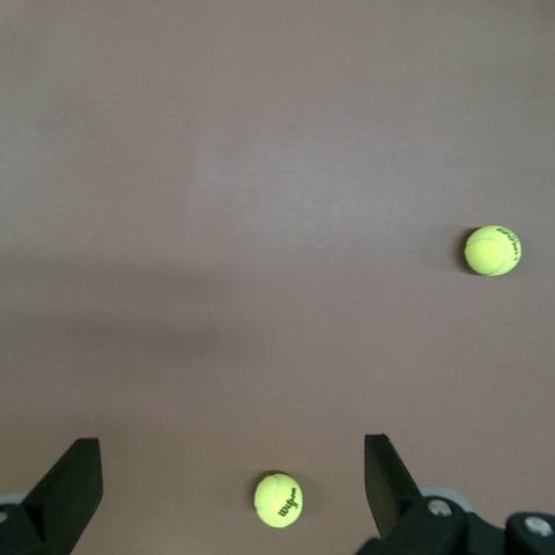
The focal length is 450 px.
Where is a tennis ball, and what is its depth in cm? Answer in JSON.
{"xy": [279, 500], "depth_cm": 61.1}
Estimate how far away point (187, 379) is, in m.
0.642
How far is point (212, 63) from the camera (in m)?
0.585
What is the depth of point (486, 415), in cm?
65.9
